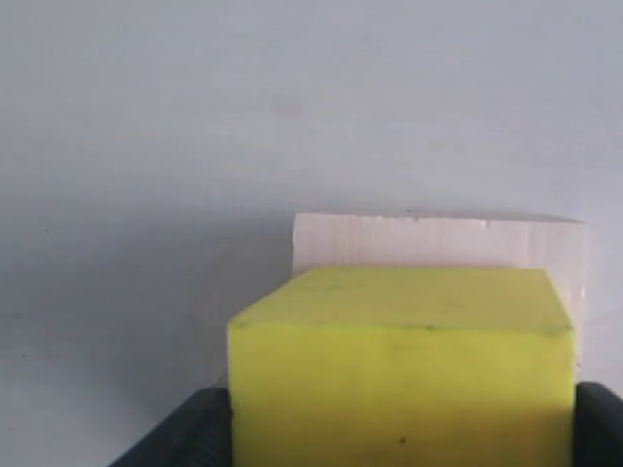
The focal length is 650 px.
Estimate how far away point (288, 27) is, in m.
0.267
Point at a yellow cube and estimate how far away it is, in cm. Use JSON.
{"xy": [403, 394], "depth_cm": 10.2}
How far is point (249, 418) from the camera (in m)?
0.106
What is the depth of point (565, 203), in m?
0.248
